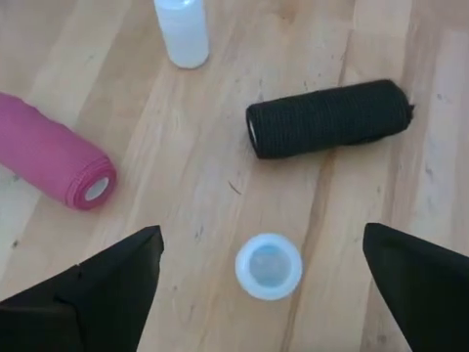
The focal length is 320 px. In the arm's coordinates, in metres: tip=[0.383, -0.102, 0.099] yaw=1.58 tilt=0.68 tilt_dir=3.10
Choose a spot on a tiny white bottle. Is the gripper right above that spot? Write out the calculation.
Tiny white bottle: pixel (181, 16)
Where the gripper would land: (251, 250)
Gap right in the picture: about -0.043 m
Gap up in the picture: about 0.143 m
Picture right, in the arm's axes = (cos(yaw), sin(yaw)) = (cos(1.58), sin(1.58)) = (-0.009, 1.000)
Picture up, in the arm's axes = (-sin(yaw), cos(yaw)) = (-1.000, -0.009)
Move = gap right * picture right + gap up * picture up = -0.043 * (-0.009, 1.000) + 0.143 * (-1.000, -0.009) = (-0.143, -0.044) m
New position = tip + move = (0.383, -0.102) + (-0.143, -0.044) = (0.240, -0.146) m
Distance to move = sqrt((-0.143)^2 + (-0.044)^2) = 0.150 m
Lined up (within 0.02 m)? 0.150 >= 0.02, so no
